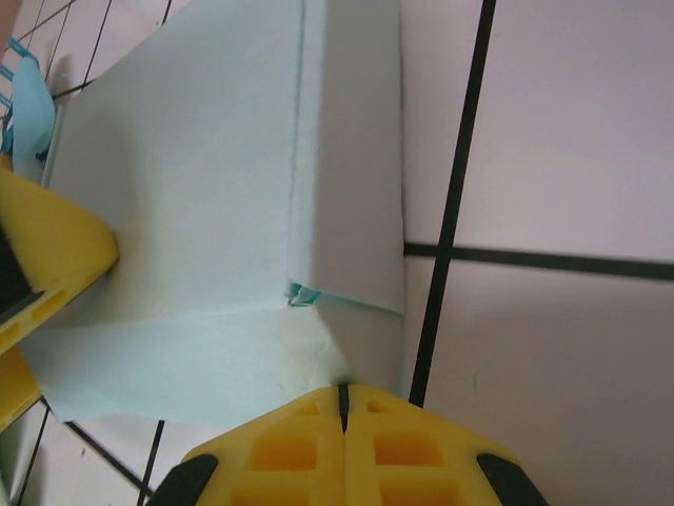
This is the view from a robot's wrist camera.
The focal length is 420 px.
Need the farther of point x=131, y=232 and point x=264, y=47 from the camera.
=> point x=131, y=232
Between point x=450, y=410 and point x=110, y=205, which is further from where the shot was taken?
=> point x=110, y=205
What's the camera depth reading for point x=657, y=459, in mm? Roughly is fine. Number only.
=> 73
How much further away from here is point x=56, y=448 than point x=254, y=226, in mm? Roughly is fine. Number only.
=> 102
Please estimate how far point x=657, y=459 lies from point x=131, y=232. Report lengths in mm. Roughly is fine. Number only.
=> 140
